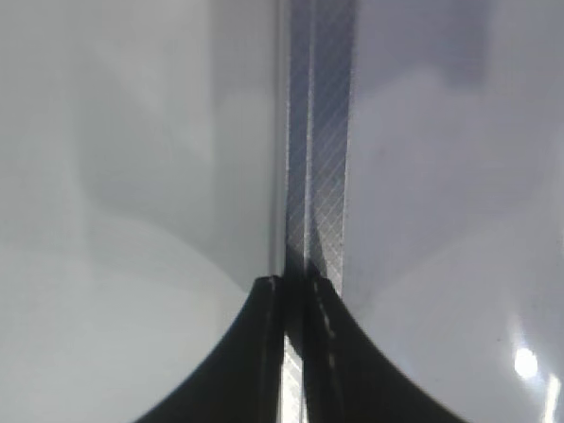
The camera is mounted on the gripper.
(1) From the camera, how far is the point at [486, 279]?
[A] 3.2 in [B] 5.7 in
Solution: [B] 5.7 in
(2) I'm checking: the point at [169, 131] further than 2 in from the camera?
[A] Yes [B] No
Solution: [A] Yes
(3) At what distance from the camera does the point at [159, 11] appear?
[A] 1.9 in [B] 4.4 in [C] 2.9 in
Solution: [B] 4.4 in
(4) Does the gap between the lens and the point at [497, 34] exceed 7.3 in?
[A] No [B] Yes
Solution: [A] No
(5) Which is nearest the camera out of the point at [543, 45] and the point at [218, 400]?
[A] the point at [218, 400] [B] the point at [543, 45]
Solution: [A] the point at [218, 400]
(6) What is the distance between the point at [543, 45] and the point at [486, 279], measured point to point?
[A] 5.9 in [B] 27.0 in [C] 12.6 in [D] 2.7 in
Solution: [D] 2.7 in
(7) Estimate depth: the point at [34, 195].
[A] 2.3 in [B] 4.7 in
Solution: [B] 4.7 in
